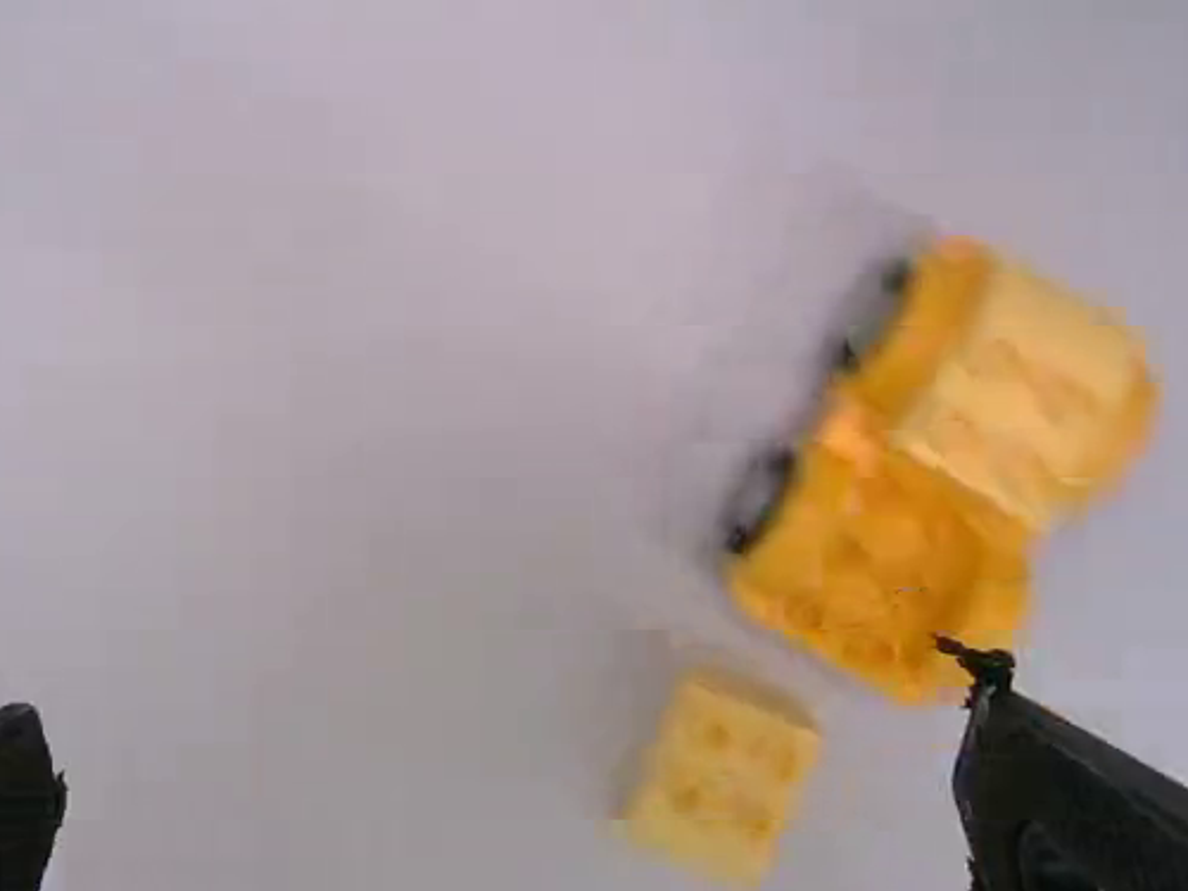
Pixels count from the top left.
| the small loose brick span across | 34 mm. |
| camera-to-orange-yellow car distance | 198 mm. |
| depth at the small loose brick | 207 mm. |
